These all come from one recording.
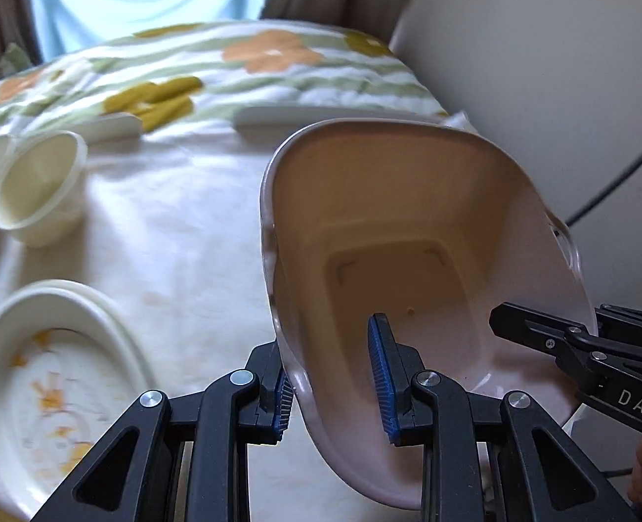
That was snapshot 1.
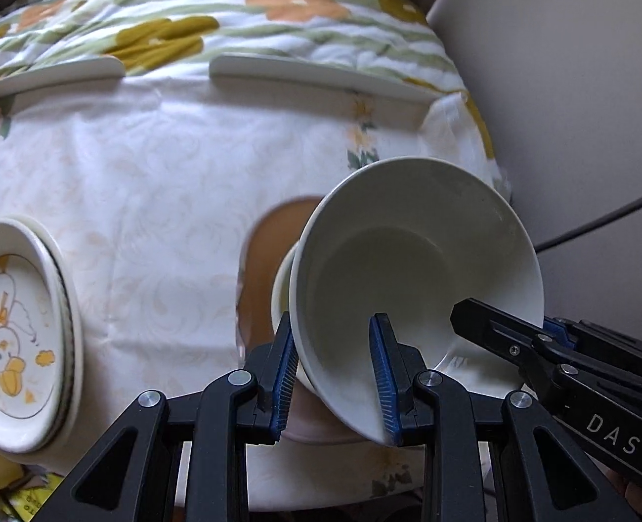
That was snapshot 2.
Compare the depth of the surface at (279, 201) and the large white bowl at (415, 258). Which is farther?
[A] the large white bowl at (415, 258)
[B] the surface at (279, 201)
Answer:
B
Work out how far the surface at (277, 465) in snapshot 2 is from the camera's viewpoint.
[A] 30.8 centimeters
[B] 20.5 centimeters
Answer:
B
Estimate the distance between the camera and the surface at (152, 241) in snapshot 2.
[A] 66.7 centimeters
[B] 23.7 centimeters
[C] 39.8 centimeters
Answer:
B
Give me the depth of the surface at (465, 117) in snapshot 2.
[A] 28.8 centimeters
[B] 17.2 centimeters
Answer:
A
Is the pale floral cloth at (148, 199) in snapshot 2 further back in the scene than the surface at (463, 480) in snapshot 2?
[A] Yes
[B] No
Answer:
A
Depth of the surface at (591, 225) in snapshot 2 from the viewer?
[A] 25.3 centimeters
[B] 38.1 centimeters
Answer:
B
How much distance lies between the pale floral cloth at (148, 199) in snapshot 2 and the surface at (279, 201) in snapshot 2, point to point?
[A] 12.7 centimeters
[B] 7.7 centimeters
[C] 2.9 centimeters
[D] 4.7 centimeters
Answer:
A
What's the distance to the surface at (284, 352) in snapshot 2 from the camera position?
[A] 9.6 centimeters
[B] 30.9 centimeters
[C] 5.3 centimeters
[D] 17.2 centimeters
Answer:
A
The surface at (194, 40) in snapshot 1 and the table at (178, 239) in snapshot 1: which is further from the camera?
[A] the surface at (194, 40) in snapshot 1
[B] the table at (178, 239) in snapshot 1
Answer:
A
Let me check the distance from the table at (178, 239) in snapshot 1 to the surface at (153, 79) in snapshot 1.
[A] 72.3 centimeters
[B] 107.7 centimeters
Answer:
A
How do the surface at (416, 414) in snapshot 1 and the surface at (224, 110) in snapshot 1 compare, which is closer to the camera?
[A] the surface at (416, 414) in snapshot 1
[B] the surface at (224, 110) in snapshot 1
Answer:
A
